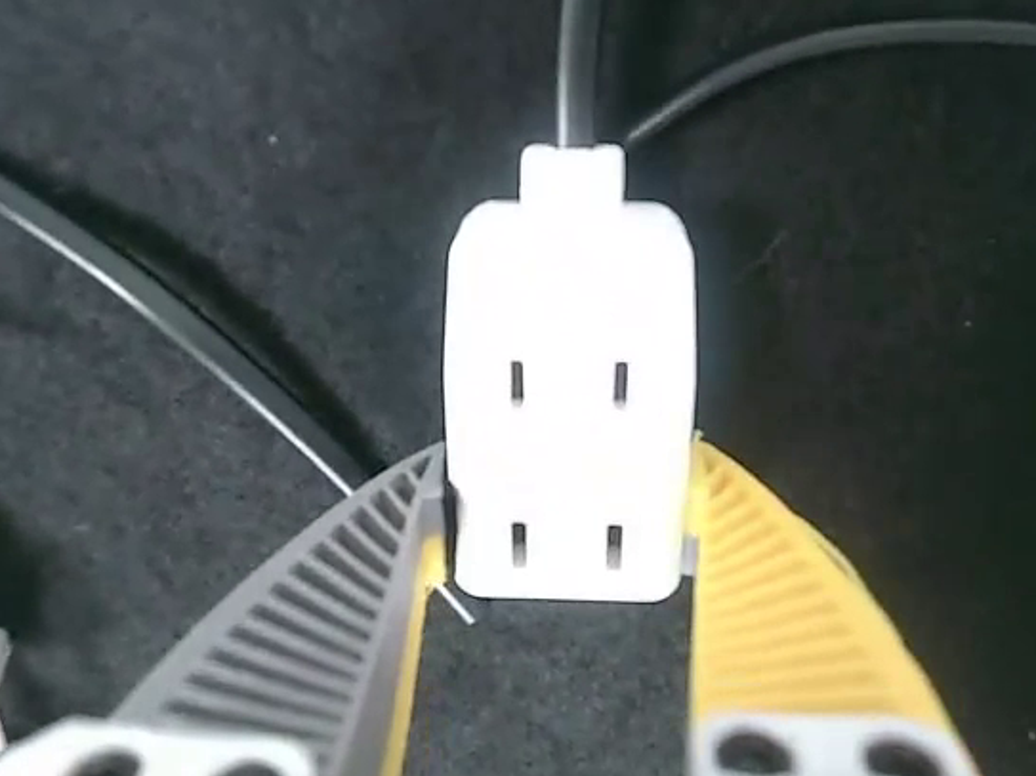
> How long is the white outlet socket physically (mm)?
54 millimeters
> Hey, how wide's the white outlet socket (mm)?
29 millimeters
